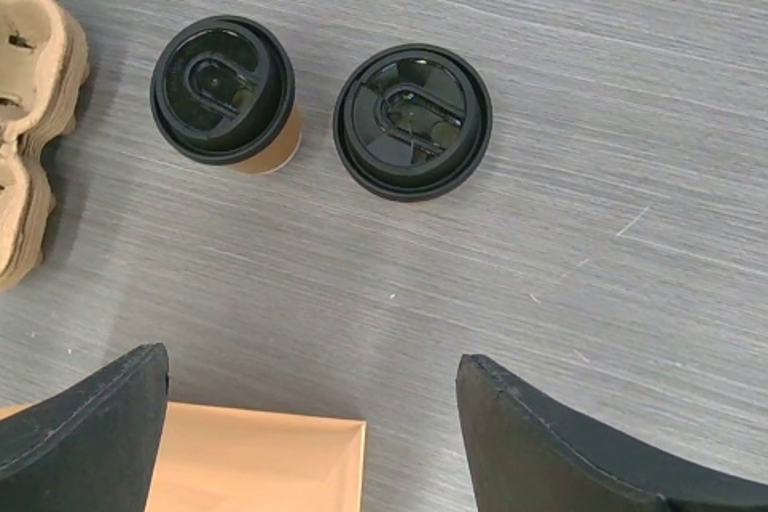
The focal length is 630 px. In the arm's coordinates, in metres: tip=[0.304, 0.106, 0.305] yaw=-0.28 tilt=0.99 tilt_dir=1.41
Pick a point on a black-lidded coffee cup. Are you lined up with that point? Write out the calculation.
Black-lidded coffee cup: at (225, 110)
Spot straight below the gripper: (393, 358)
Error right in the image: about -0.088 m
Error up in the image: about 0.142 m
Image right, in the arm's axes = (cos(yaw), sin(yaw)) = (cos(-0.28), sin(-0.28)) = (0.961, -0.276)
Image up, in the arm's axes = (-sin(yaw), cos(yaw)) = (0.276, 0.961)
Move = error right * image right + error up * image up = -0.088 * (0.961, -0.276) + 0.142 * (0.276, 0.961) = (-0.045, 0.161) m
New position = tip + move = (0.304, 0.106) + (-0.045, 0.161) = (0.259, 0.267) m
Distance to move = sqrt((-0.045)^2 + 0.161^2) = 0.167 m
Lined up (within 0.02 m)? 0.167 >= 0.02, so no
